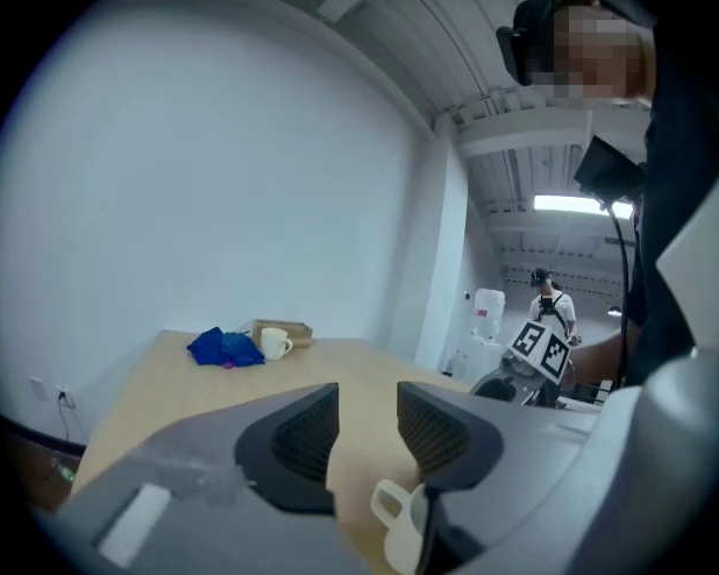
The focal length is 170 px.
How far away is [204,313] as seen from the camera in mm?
533

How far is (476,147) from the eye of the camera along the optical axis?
50.19 inches

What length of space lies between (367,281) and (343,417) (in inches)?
31.17

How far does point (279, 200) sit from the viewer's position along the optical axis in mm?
680

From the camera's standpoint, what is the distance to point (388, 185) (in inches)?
43.22

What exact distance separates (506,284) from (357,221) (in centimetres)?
406.5

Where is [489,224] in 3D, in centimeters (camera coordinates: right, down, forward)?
(232.2, -115.4, 263.5)

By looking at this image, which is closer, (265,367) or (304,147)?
(265,367)

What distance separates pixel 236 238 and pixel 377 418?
758 mm

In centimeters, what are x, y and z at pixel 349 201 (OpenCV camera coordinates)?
(-5.5, -47.2, 91.3)

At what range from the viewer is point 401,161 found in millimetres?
1176

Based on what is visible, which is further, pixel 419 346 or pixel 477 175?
pixel 477 175

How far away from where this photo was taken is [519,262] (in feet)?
9.899

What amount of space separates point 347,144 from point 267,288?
896 millimetres

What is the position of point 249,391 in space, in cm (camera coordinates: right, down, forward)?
(-24.3, 22.8, 31.5)

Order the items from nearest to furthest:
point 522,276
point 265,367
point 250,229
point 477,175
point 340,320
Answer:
point 265,367, point 250,229, point 340,320, point 477,175, point 522,276

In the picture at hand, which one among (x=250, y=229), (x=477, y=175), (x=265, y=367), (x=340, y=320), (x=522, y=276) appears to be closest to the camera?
(x=265, y=367)

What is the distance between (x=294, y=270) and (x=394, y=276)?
0.705m

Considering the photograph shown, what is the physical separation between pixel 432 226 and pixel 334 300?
0.908 metres

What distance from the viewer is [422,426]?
0.073 metres

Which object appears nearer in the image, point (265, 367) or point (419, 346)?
point (265, 367)

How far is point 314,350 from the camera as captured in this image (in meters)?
0.673

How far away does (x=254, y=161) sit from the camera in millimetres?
580
